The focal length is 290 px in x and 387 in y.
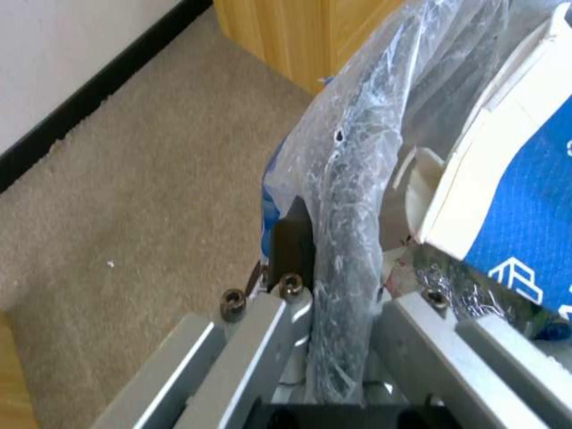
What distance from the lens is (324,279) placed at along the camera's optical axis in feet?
0.31

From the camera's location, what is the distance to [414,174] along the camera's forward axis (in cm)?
13.5

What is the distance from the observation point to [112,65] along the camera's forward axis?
713 millimetres

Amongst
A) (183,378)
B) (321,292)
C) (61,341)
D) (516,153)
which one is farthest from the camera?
(61,341)

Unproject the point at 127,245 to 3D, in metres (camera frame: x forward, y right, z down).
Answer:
(0.540, -0.295, 0.043)

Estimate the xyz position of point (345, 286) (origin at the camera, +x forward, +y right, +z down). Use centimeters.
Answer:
(9.0, 1.9, 1.7)

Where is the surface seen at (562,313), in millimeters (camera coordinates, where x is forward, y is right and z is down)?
(129, 125, 33)

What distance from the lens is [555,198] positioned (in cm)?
12.9

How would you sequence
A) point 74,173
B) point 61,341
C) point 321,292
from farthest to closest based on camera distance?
point 74,173 > point 61,341 > point 321,292

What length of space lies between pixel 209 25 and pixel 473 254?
33.02 inches

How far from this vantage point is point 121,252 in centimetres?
53.6

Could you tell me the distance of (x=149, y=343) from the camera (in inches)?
18.01

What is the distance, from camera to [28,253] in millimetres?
568

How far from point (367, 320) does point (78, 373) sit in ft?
1.75

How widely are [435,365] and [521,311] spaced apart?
11.1 cm

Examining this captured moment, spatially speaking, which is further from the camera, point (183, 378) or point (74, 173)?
point (74, 173)

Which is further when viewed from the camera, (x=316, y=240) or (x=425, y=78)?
(x=425, y=78)

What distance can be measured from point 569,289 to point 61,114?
0.88 meters

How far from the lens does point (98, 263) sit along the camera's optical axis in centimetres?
53.4

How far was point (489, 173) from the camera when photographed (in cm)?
12.2

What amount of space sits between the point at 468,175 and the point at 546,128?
0.04 meters

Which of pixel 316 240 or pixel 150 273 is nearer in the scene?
pixel 316 240

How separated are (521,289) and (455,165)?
55 millimetres
